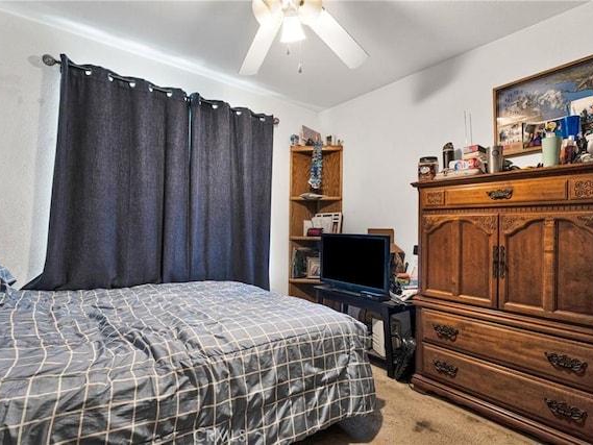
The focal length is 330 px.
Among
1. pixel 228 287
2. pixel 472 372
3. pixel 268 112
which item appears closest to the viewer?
pixel 472 372

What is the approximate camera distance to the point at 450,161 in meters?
2.44

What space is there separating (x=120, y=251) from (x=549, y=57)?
10.7 ft

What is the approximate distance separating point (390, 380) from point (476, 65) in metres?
2.48

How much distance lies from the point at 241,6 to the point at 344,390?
2.29 m

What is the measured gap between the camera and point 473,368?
1.99 meters

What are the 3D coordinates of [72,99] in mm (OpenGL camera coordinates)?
(-1572, 862, -2252)

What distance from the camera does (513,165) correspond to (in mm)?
2171

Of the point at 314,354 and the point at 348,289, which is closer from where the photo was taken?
the point at 314,354

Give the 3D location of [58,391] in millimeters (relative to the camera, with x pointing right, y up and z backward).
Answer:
(-710, -504, -958)

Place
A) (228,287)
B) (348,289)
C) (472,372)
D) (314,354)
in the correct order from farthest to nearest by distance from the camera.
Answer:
(348,289) > (228,287) > (472,372) > (314,354)

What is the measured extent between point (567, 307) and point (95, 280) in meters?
2.86

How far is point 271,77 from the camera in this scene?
3050 millimetres

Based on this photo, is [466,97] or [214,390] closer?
[214,390]

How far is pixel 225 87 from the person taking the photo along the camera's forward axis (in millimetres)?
3128

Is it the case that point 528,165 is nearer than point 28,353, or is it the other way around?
point 28,353

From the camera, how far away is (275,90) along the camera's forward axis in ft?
11.0

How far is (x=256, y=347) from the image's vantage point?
1.38 m

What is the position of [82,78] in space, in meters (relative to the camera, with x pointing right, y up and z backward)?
(-1.52, 1.02, -2.29)

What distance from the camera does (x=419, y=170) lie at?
2.45m

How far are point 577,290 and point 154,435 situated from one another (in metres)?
1.98

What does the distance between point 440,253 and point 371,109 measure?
1793 mm

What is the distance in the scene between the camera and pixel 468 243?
6.78ft
